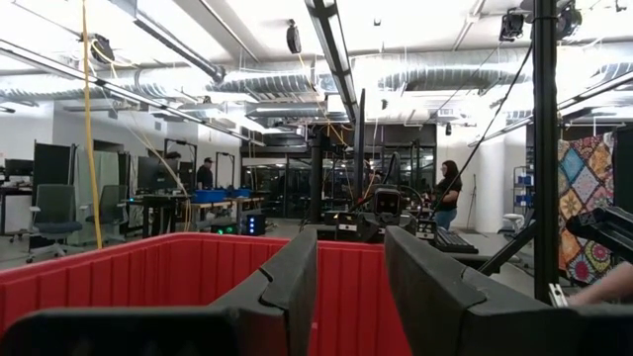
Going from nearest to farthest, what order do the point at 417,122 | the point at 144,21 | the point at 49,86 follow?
1. the point at 144,21
2. the point at 49,86
3. the point at 417,122

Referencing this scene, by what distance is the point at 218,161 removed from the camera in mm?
5984

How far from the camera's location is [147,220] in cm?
413.9

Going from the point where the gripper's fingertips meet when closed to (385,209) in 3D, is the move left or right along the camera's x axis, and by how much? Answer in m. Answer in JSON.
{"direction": "right", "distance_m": 0.120}

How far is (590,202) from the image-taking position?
333.5 cm

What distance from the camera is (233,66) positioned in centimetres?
457.7

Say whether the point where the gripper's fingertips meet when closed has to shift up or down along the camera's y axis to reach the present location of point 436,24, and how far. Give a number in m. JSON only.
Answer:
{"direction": "up", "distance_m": 1.794}

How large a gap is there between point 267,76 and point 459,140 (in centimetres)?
365.8

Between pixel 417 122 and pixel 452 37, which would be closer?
pixel 452 37

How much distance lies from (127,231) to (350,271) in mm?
5824

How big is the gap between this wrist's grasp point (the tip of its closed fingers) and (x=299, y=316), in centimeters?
4.3

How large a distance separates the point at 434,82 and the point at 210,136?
401.0 centimetres

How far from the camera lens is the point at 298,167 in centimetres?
624.1

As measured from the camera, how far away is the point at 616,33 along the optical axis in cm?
335.6

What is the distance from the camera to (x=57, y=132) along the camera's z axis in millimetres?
5187

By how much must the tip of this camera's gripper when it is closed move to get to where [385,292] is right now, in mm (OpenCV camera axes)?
(95, 158, 400)

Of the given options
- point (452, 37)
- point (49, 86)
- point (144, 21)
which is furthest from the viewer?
point (49, 86)

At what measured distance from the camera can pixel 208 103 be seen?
5401 mm

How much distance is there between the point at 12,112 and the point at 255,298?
687.8 cm

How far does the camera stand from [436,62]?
13.104 feet

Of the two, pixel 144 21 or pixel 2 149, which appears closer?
pixel 144 21

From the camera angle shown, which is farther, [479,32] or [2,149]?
[2,149]

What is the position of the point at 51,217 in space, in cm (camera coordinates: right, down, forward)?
(-356.7, 47.7, 422.7)

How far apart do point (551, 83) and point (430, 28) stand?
3.480 metres

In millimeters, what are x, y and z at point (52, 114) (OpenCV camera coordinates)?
(-4370, -1102, 5198)

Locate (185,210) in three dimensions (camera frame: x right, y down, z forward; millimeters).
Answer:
(-1809, 390, 4323)

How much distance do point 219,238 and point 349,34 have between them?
3.759 meters
